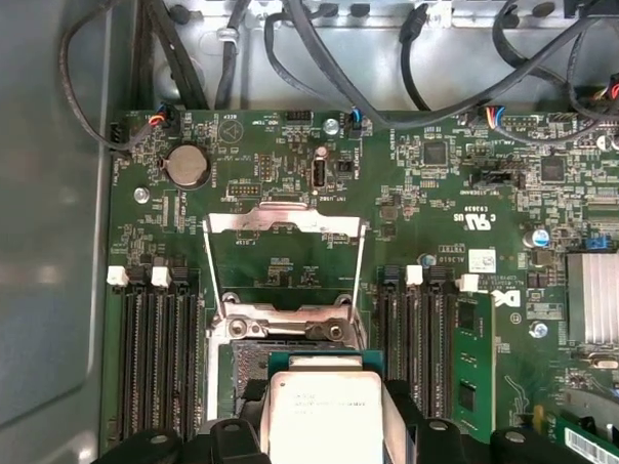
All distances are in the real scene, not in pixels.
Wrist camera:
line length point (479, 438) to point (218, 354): 11.9 centimeters
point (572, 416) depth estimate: 16.5 centimeters
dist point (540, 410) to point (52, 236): 22.5 centimeters
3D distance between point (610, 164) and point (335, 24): 15.8 centimeters
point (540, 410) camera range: 18.3 centimeters
